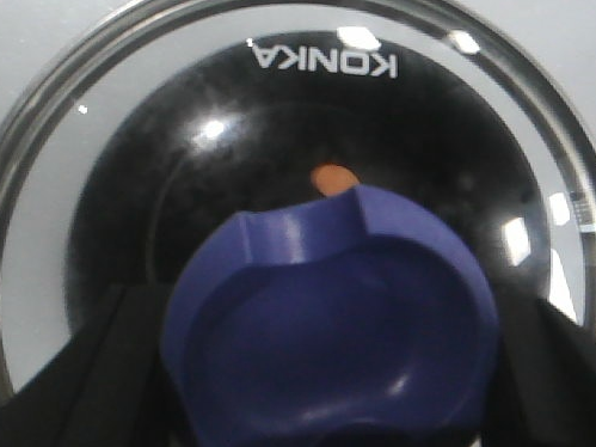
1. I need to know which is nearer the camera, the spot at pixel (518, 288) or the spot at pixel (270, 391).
The closer one is the spot at pixel (270, 391).
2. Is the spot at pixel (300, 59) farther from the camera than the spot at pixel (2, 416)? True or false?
True.
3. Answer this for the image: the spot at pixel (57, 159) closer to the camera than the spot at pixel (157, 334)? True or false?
False.
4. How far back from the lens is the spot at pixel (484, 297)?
Its depth is about 8.8 cm.
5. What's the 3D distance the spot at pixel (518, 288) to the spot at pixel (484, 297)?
approx 12.5 cm
